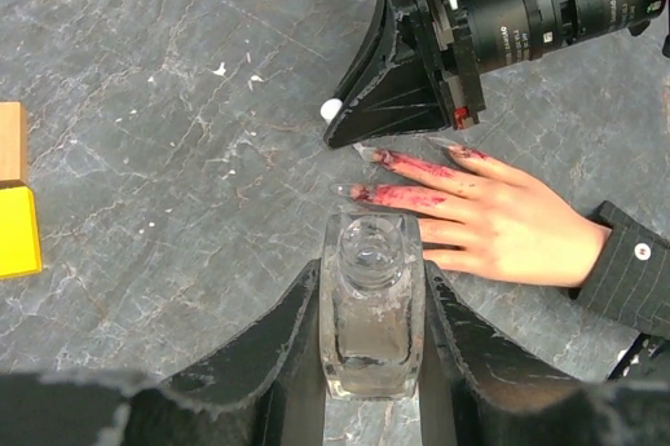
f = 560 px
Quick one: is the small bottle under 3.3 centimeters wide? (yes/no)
yes
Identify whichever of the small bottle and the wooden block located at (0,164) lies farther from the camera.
the wooden block
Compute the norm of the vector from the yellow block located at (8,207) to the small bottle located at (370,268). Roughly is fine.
29 centimeters
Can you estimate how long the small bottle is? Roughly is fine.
4 centimeters
